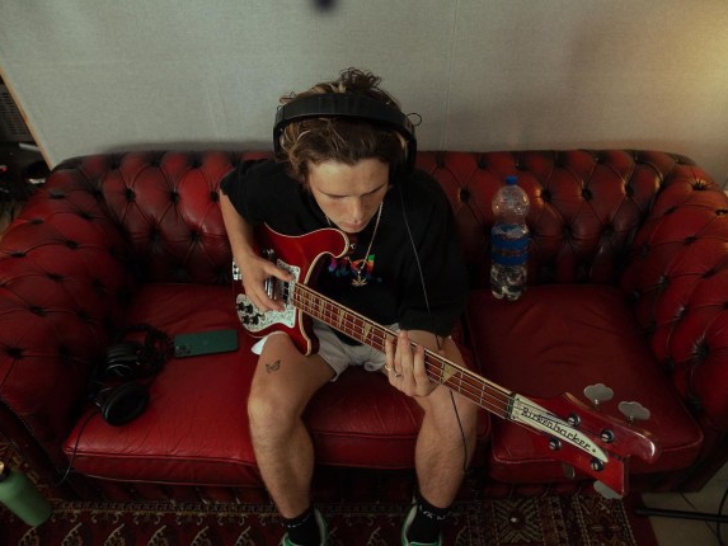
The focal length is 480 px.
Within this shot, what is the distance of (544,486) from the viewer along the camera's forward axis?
138 cm

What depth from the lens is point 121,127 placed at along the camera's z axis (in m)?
1.69

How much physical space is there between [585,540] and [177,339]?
1305 mm

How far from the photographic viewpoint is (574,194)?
4.98 ft

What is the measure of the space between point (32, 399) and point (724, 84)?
2.20 metres

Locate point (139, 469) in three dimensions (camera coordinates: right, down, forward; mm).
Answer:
(-569, 497, 1226)

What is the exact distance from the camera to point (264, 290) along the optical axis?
1.30m

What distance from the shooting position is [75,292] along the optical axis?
52.6 inches

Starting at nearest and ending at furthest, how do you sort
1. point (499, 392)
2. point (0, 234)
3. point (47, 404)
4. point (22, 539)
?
point (499, 392) < point (47, 404) < point (22, 539) < point (0, 234)

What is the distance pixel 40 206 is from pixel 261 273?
0.75 meters

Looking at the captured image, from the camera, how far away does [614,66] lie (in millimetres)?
1544

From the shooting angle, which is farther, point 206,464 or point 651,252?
point 651,252

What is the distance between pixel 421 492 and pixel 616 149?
51.4 inches

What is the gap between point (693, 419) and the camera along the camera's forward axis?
4.03 feet

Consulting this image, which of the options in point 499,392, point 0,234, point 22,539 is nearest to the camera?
point 499,392

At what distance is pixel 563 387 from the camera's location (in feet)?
4.25

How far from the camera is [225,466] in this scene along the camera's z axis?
1213 mm

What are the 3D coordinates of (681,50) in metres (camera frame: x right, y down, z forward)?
(1.00, -0.70, 1.52)

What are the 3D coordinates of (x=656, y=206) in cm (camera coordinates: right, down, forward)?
(91, -21, 151)

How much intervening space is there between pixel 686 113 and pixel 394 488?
1.57 meters

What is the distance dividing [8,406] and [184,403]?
0.38 metres

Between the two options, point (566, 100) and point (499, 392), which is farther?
point (566, 100)

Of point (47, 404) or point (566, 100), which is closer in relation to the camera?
point (47, 404)
